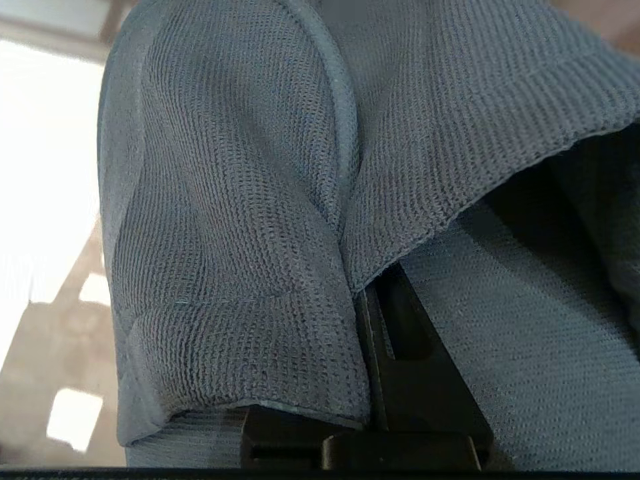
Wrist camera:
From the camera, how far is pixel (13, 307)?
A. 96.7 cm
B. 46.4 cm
B. 46.4 cm
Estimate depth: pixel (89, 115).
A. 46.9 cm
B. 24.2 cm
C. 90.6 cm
A. 46.9 cm
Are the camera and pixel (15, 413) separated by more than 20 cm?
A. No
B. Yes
B. Yes
